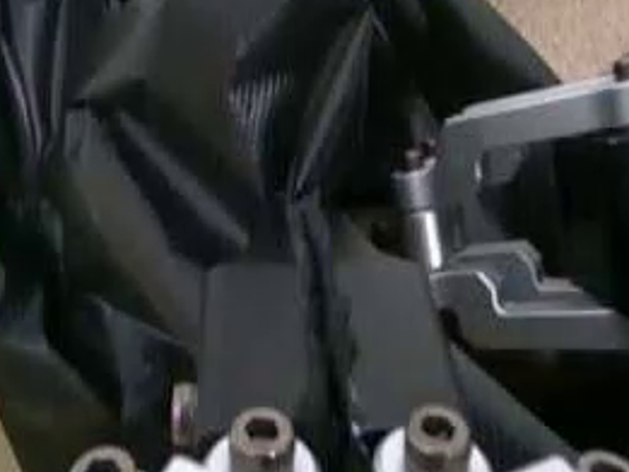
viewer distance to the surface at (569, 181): 191 mm
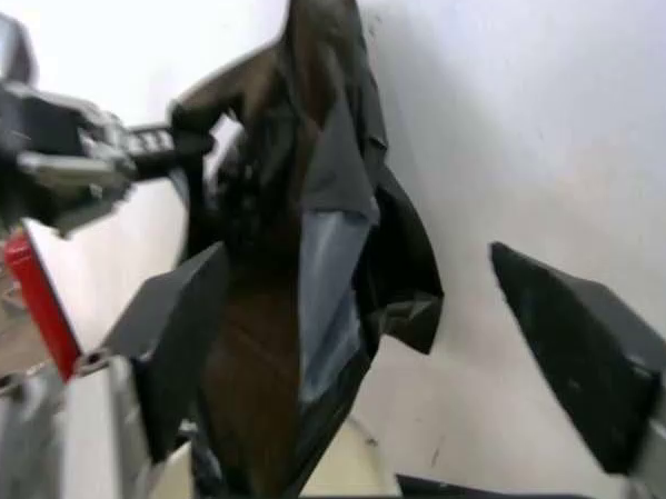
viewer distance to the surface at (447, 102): 353 mm
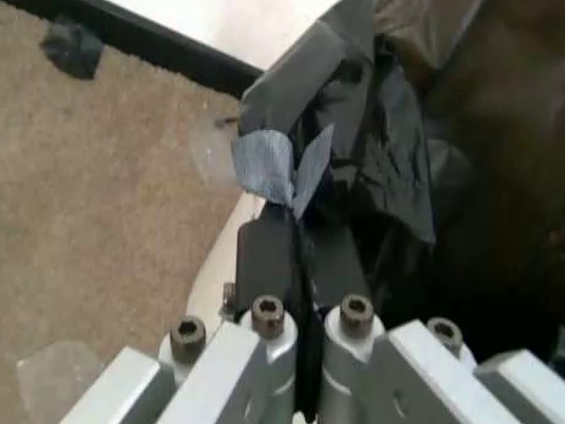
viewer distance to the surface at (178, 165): 482 mm
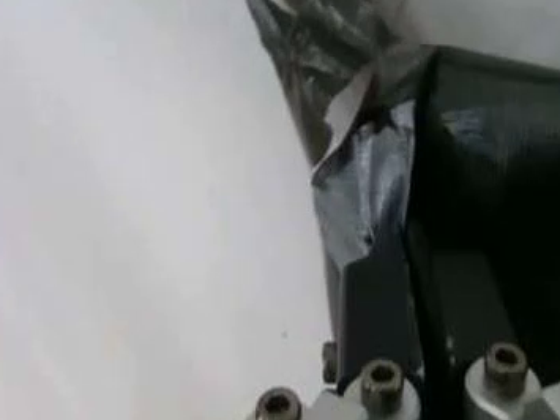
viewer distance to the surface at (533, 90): 116 mm
